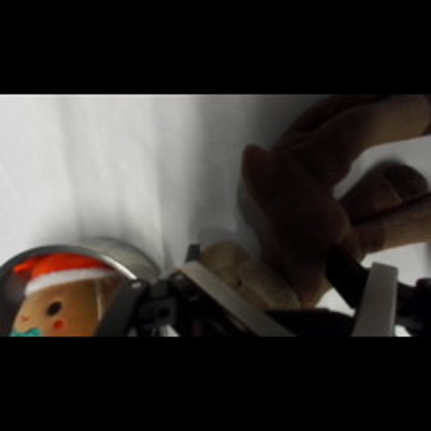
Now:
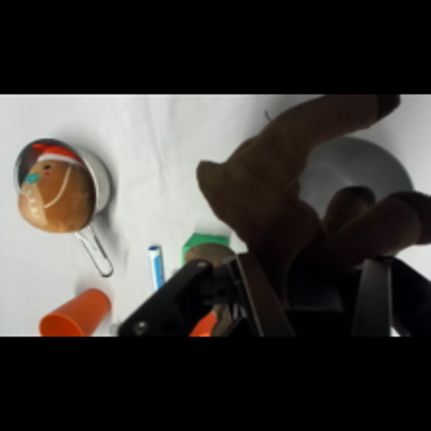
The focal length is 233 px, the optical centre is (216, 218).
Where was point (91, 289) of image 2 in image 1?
out of view
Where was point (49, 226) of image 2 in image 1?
out of view
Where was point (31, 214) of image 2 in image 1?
out of view
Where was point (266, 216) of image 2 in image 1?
moved
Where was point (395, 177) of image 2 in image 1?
out of view
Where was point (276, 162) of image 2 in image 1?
moved
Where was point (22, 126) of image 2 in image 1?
out of view
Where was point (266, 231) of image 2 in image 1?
moved
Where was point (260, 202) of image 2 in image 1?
moved
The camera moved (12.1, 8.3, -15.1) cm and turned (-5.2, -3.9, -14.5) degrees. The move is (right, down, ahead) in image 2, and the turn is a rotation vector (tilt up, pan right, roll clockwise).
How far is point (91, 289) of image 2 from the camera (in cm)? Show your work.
In image 1: out of view, so can't triangulate
Depth ≈ 43.0 cm
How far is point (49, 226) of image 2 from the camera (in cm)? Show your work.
In image 1: out of view, so can't triangulate
Depth ≈ 29.3 cm
